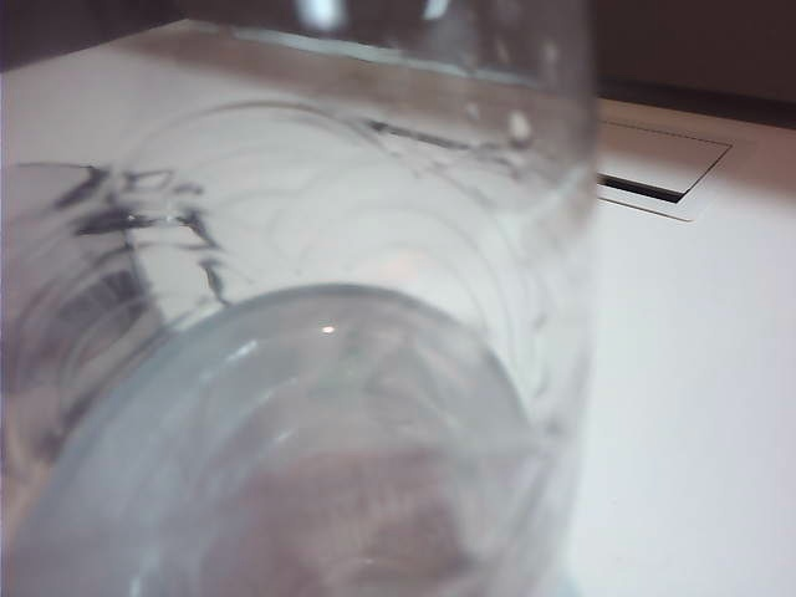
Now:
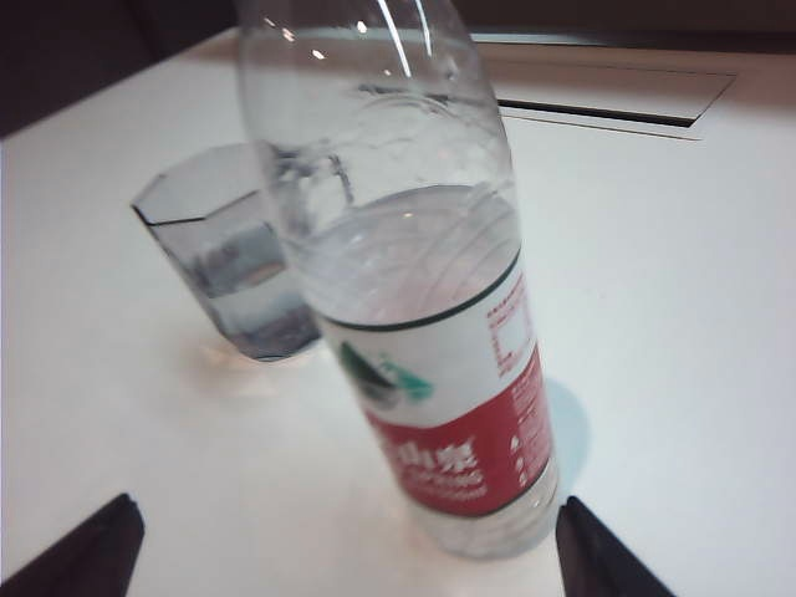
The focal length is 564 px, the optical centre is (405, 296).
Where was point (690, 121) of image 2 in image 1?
[679, 195]
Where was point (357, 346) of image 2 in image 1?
moved
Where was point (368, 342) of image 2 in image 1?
moved
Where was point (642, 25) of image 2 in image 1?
[623, 74]
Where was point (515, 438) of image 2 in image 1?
out of view
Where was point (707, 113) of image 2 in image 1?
[697, 188]
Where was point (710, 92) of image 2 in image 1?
[701, 163]
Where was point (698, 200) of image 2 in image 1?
[691, 304]
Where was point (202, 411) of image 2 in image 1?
out of view
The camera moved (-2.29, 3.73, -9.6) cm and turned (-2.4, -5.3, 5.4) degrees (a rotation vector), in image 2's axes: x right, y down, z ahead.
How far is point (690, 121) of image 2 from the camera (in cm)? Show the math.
Same point in image 1: (679, 195)
Lens distortion: small
Without the rotation = (679, 195) rotated by (2.4, 5.3, -5.4) degrees = (737, 135)
Disparity in x = 737 - 690 = 47 px
Pixels from centre = 737 - 405 = 332 px
Depth = (focal length * move right - pixels from centre * move ahead) / disparity = (564 * (-2.29) - 332 * (-9.6)) / 47 = (-1291.56 - (-3187.2)) / 47 = 1895.64 / 47 = 40.3 cm
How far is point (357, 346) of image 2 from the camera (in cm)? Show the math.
Same point in image 1: it moved, so can't triangulate
Depth by eye ≈ 13.8 cm
